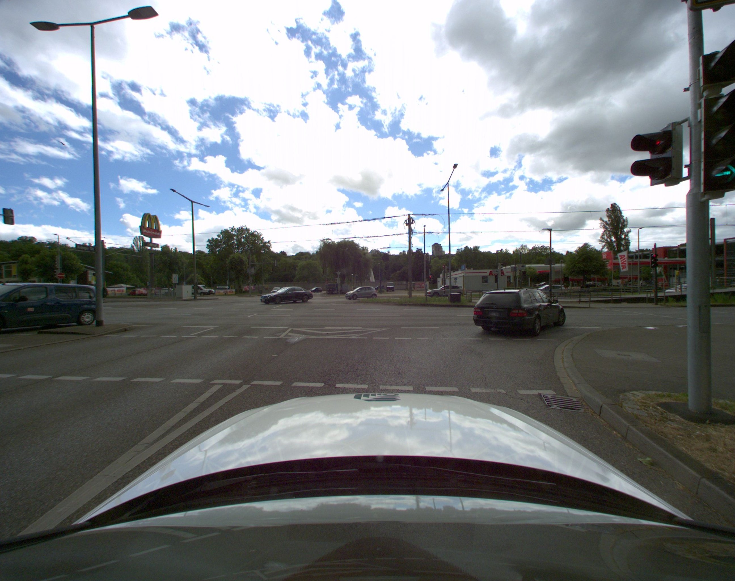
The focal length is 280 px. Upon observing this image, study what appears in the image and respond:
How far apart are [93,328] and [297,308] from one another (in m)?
10.7

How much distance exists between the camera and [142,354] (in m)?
6.70

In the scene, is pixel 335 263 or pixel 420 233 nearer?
pixel 420 233

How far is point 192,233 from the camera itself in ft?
102

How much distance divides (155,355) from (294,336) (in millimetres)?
3528

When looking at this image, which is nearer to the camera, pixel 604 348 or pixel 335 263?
pixel 604 348

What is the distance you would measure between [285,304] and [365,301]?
693 centimetres

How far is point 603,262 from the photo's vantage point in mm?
40391

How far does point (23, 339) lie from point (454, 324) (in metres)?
14.2

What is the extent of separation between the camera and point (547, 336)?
8686mm

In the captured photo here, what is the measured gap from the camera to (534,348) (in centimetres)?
683

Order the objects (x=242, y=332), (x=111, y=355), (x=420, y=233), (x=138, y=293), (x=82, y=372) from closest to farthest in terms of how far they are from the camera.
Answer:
(x=82, y=372) → (x=111, y=355) → (x=242, y=332) → (x=420, y=233) → (x=138, y=293)

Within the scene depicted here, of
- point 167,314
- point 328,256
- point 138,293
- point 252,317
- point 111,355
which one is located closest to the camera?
point 111,355

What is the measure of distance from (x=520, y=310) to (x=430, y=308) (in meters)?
9.93

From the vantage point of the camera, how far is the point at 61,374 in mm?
5026

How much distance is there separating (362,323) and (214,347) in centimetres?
596

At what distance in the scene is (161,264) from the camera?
48373mm

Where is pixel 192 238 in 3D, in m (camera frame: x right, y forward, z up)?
(-20.35, 31.09, 5.61)

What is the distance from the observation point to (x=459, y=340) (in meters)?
7.93

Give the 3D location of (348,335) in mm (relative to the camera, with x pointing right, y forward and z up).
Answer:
(-773, 9009, -1496)

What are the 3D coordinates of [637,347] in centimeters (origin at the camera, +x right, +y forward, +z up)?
(647, 671, -141)

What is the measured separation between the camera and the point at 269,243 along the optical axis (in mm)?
68648

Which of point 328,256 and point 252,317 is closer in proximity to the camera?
point 252,317
